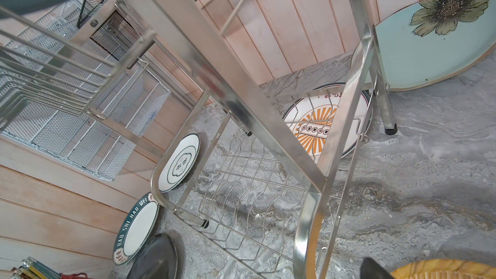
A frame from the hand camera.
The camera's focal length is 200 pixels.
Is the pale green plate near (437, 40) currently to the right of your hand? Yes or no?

yes

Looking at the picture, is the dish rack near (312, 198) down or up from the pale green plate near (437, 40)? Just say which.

down

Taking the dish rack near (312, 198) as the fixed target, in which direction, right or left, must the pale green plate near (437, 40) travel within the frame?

left

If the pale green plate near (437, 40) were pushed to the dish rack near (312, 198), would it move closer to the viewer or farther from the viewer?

closer

